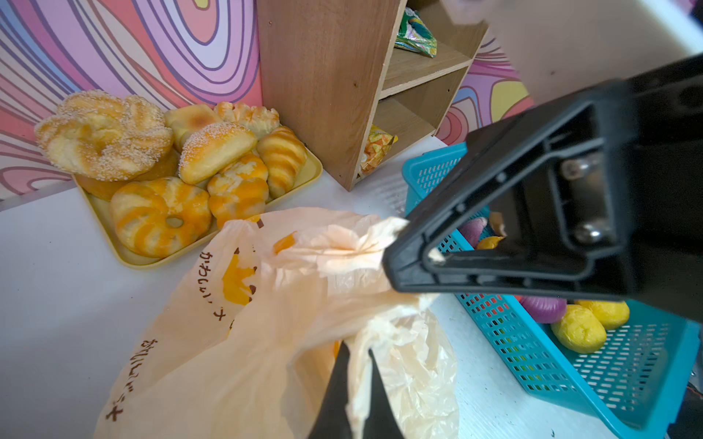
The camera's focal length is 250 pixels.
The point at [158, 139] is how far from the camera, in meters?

I'd say 0.31 meters.

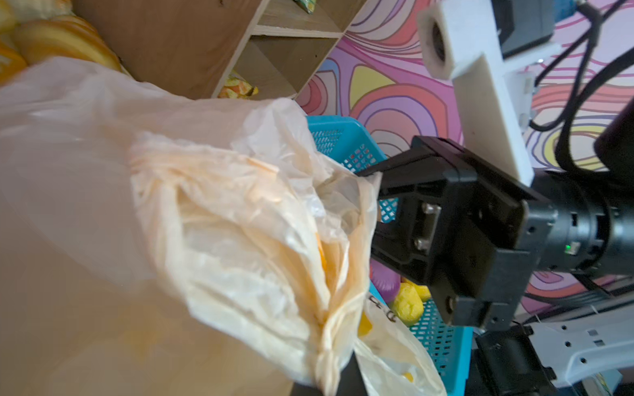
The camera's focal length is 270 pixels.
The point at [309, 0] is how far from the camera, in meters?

I'd say 0.41 meters.

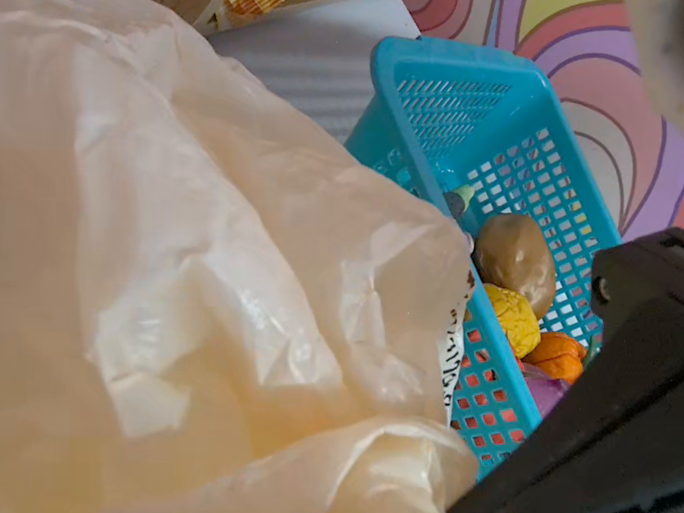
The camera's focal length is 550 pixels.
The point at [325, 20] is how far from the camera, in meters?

I'd say 0.45 meters.

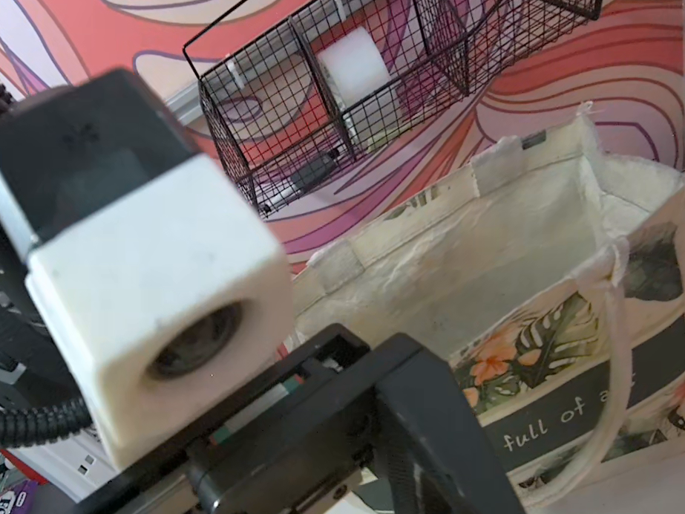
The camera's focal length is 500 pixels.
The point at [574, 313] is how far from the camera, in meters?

I'd say 0.36 meters.

